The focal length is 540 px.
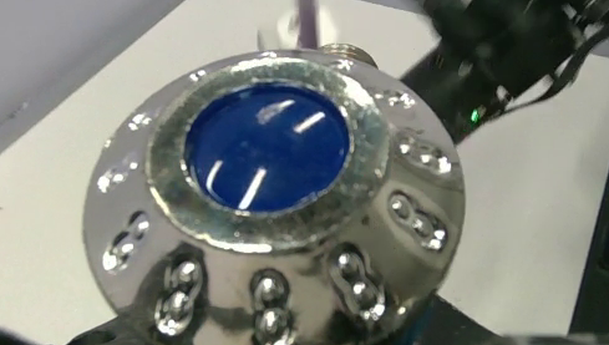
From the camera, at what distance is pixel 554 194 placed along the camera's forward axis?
1.932 feet

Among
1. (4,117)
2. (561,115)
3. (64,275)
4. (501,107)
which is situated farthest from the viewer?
(4,117)

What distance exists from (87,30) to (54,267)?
0.393 m

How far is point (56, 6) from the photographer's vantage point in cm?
75.4

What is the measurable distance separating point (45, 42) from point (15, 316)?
0.391 meters

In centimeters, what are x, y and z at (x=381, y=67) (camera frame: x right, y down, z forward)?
(10.9, -14.6, 75.4)

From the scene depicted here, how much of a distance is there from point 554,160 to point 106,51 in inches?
25.94

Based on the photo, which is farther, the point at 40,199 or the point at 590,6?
the point at 40,199

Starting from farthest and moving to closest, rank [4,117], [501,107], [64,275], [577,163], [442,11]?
[4,117], [577,163], [64,275], [501,107], [442,11]

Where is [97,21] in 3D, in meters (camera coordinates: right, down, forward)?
(-0.309, -0.226, 0.826)

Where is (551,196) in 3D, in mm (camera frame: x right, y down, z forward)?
(276, 27, 589)

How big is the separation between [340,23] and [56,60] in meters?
0.417

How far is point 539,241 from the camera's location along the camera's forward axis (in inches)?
21.77

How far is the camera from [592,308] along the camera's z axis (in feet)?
1.625

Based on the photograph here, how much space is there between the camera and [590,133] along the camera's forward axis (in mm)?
643

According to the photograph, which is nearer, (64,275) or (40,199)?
(64,275)

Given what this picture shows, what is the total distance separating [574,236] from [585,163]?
0.355ft

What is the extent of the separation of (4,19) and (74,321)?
1.330 ft

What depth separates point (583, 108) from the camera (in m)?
0.672

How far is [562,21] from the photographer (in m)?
0.276

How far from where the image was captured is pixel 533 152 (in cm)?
63.1

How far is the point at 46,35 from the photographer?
756 mm
